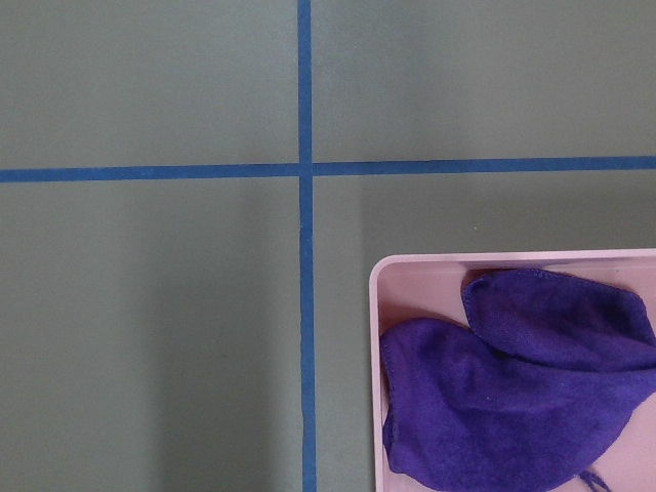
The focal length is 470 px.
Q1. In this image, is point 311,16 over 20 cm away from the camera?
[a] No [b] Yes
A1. [b] Yes

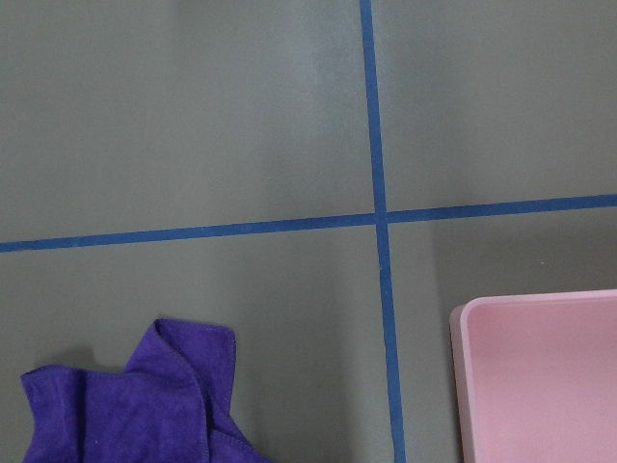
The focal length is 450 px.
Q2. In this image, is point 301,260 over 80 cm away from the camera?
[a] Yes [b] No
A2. [b] No

